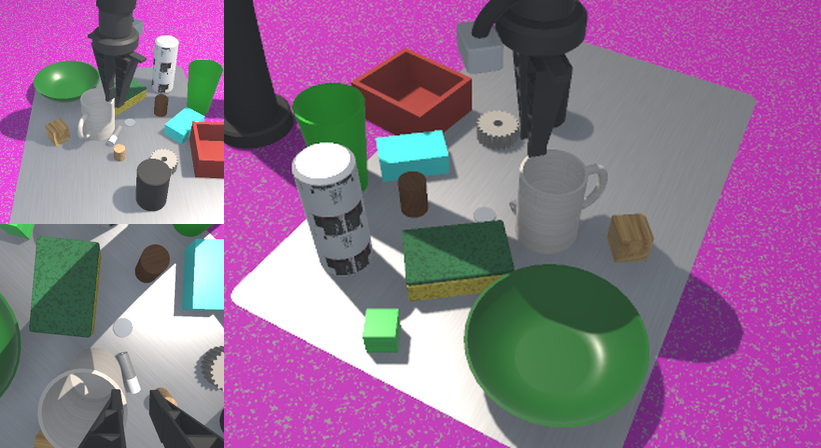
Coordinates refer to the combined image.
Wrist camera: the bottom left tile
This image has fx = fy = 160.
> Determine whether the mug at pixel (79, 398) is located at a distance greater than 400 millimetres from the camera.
no
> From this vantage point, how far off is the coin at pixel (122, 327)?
Somewhere near 8.1 inches.
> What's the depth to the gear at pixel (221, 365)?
About 7.5 inches from the camera.
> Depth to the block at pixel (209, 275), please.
About 6.8 inches from the camera.
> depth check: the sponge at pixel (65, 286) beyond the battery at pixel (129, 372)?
no
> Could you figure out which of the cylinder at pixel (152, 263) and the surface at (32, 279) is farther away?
It would be the surface at (32, 279).
